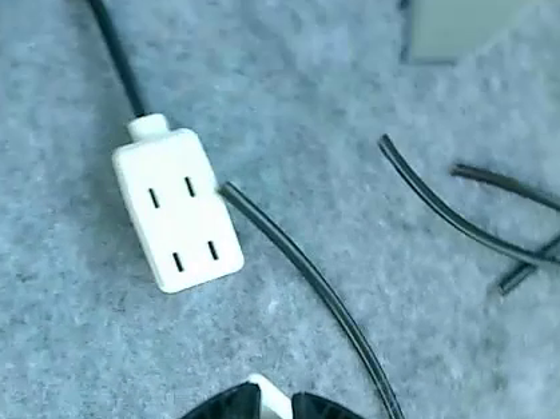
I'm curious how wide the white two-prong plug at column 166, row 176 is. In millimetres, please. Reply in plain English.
Somewhere near 29mm.
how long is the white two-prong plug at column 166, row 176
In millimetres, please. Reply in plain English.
close to 56mm
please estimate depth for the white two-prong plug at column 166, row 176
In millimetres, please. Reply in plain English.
The camera is 190mm from the white two-prong plug at column 166, row 176.
